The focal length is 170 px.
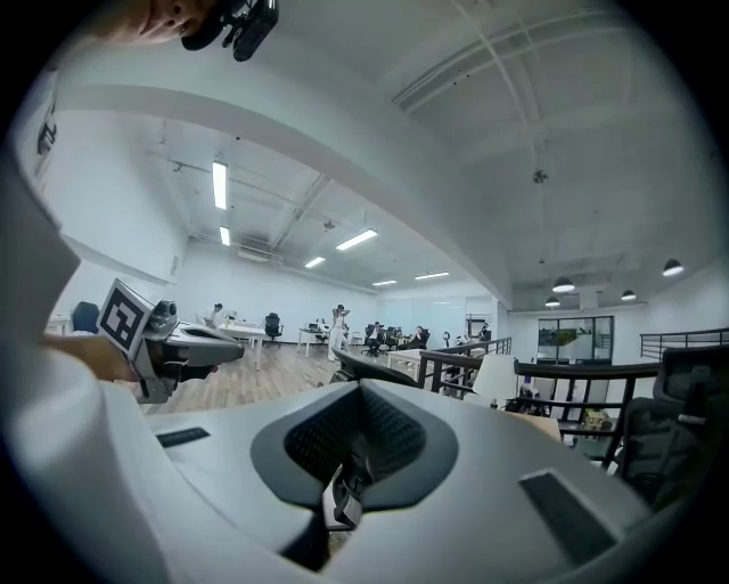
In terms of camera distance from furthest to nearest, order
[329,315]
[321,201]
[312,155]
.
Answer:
[329,315]
[321,201]
[312,155]

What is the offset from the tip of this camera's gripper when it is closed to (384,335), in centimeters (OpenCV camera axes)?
(73.9, 158.4, 598.3)

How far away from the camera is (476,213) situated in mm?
2416

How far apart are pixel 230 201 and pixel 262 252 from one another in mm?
2228

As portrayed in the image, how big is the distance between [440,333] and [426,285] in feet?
5.599

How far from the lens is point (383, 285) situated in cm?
652.9

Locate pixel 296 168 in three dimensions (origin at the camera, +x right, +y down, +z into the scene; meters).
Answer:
(-1.055, -1.917, 2.247)

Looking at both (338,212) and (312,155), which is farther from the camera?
(338,212)

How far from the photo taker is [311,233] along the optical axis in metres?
4.492

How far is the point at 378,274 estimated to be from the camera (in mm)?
6543

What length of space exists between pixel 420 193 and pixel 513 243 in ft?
12.980

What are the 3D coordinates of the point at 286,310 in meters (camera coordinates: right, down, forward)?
(-2.663, 0.683, 5.556)

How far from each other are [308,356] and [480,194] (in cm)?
544.9

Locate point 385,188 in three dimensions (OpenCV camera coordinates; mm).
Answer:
(154, -740, 1132)

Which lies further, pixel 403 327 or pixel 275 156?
pixel 403 327

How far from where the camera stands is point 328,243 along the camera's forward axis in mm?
5079

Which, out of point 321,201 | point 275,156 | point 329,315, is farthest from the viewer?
point 329,315

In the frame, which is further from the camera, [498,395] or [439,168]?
[439,168]

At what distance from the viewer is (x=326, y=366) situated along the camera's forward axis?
3.832 metres

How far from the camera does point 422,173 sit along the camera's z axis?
1426 millimetres

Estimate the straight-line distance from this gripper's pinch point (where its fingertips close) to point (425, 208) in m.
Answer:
1.622

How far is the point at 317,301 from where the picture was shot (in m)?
6.132

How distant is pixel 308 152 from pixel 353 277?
5543 millimetres

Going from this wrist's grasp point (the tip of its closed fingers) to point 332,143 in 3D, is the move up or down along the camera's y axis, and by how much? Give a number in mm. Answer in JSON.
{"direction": "up", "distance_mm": 938}

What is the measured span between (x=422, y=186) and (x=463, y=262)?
4.398 ft

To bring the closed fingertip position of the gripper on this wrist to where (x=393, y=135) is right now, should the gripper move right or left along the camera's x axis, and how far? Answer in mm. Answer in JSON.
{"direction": "right", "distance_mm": 267}

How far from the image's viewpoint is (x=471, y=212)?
2224mm
